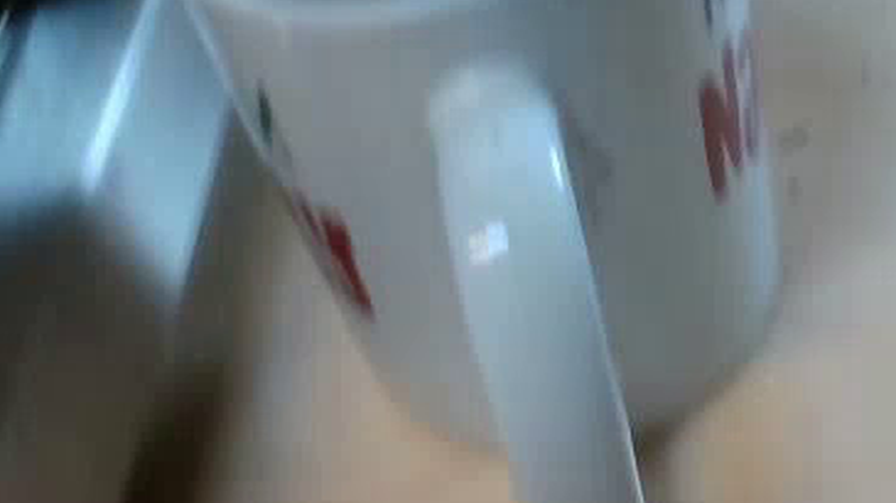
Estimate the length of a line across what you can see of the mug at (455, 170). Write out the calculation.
Actual size: about 7.5 cm
Edge pixels: (289, 191), (761, 133)
Size in the image = sqrt((761 - 289)^2 + (191 - 133)^2) = 476 px
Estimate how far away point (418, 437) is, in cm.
27.1
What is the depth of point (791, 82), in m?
0.30
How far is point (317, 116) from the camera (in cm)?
20.7
